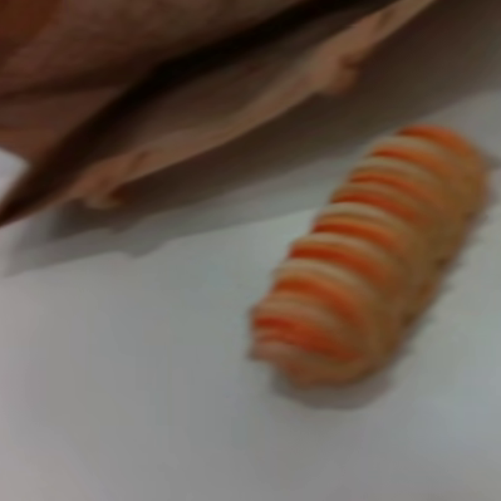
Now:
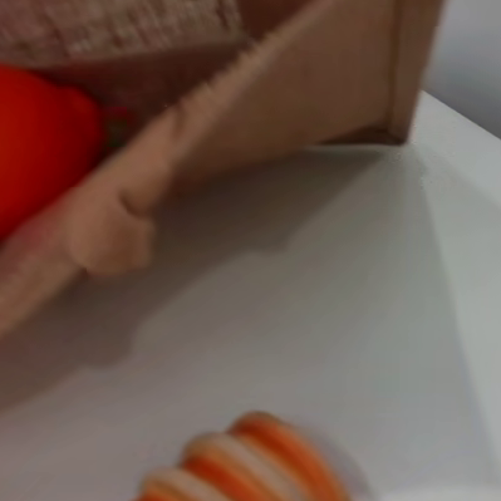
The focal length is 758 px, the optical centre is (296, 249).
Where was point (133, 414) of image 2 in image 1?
[338, 167]
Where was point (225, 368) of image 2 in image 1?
[387, 127]
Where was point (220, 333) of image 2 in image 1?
[378, 111]
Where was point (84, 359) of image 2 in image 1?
[299, 152]
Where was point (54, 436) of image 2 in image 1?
[296, 192]
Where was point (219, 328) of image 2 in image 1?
[376, 109]
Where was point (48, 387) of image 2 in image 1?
[283, 172]
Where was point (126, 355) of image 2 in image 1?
[323, 142]
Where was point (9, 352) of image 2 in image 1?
[253, 164]
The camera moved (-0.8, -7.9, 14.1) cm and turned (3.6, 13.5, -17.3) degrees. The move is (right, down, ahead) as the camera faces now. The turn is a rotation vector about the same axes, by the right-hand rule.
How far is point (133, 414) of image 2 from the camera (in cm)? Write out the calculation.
In image 1: (338, 167)
Lens distortion: small
Corrected for the turn = (338, 167) rotated by (-3.6, -13.5, 17.3) degrees = (176, 203)
Parallax in y = 203 − 414 = -211 px
Pixels from centre = 203 − 249 = -46 px
Depth = (focal length × move down − pixels from centre × move ahead) ÷ parallax = (758 × (-7.9) − (-46) × 14.1) ÷ (-211) = (-5988.2 − (-648.6)) ÷ (-211) = -5339.6 ÷ (-211) = 25.3 cm
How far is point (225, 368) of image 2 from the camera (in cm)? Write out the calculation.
In image 1: (387, 127)
Lens distortion: small
Corrected for the turn = (387, 127) rotated by (-3.6, -13.5, 17.3) degrees = (235, 181)
Parallax in y = 181 − 368 = -187 px
Pixels from centre = 181 − 249 = -68 px
Depth = (focal length × move down − pixels from centre × move ahead) ÷ parallax = (758 × (-7.9) − (-68) × 14.1) ÷ (-187) = (-5988.2 − (-958.8)) ÷ (-187) = -5029.4 ÷ (-187) = 26.9 cm
